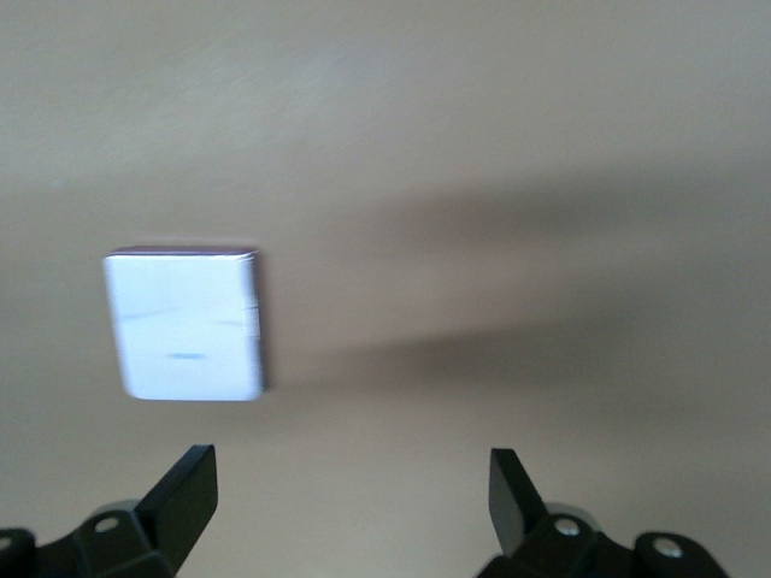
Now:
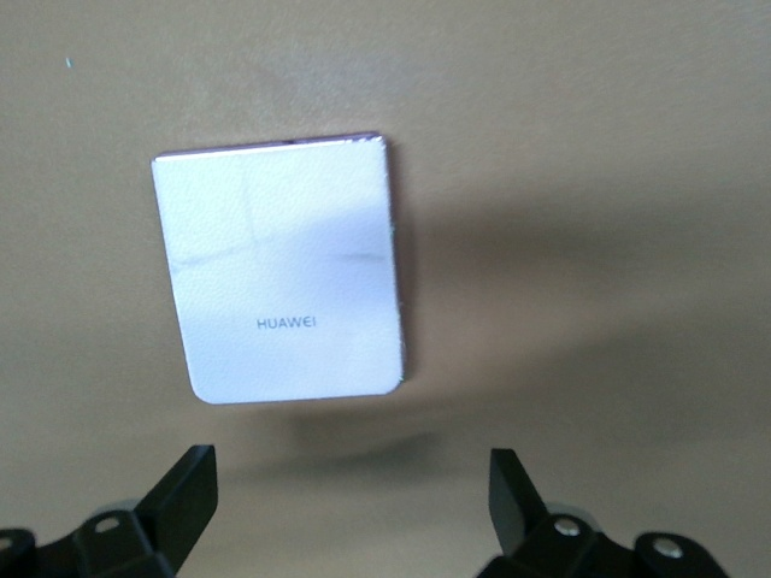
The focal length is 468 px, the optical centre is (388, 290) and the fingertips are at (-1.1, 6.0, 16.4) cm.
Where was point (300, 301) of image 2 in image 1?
[195, 344]
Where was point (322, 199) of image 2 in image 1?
[208, 288]
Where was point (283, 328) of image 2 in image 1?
[185, 359]
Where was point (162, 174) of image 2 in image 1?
[110, 265]
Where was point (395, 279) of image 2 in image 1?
[254, 335]
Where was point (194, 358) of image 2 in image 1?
[130, 374]
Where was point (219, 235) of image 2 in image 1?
[145, 303]
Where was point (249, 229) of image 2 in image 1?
[164, 301]
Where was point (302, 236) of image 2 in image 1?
[196, 308]
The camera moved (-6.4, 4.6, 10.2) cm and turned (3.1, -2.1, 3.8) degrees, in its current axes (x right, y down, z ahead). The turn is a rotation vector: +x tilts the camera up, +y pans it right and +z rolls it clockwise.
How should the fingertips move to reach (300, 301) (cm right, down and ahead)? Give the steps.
Same point in image 1: (195, 344)
Lens distortion: small
Corrected for the turn = (195, 344) rotated by (-3.1, 2.1, -3.8) degrees = (218, 381)
Parallax in x = 218 − 300 = -82 px
Pixels from centre = 218 − 388 = -170 px
Depth = (focal length × move right − pixels from centre × move ahead) / parallax = (468 × (-6.4) − (-170) × 10.2) / (-82) = (-2995.2 − (-1734)) / (-82) = -1261.2 / (-82) = 15.4 cm
Right of the camera = (x − centre x) × depth / focal length = (300 − 388) × 15.4 / 468 = -2.9 cm
Down from the camera = (y − centre y) × depth / focal length = (301 − 290) × 15.4 / 468 = 0.4 cm
Offset = (right, down, depth) − fingertips = (-2.9, 0.4, 15.4) − (-1.1, 6.0, 16.4) = (-1.8, -5.6, -1.0) cm
Would closing now pinch that exact spot? no
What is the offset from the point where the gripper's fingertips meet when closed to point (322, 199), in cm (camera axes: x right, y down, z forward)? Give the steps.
Same point in image 1: (208, 288)
Lens distortion: small
Corrected for the turn = (208, 288) rotated by (-3.1, 2.1, -3.8) degrees = (228, 324)
Parallax in y = 324 − 199 = 125 px
Pixels from centre = 324 − 290 = 34 px
Depth = (focal length × move down − pixels from centre × move ahead) / parallax = (468 × 4.6 − 34 × 10.2) / 125 = (2152.8 − 346.8) / 125 = 1806 / 125 = 14.4 cm
Right of the camera = (x − centre x) × depth / focal length = (322 − 388) × 14.4 / 468 = -2.0 cm
Down from the camera = (y − centre y) × depth / focal length = (199 − 290) × 14.4 / 468 = -2.8 cm
Offset = (right, down, depth) − fingertips = (-2.0, -2.8, 14.4) − (-1.1, 6.0, 16.4) = (-0.9, -8.8, -2.0) cm
Would closing now pinch that exact spot? no
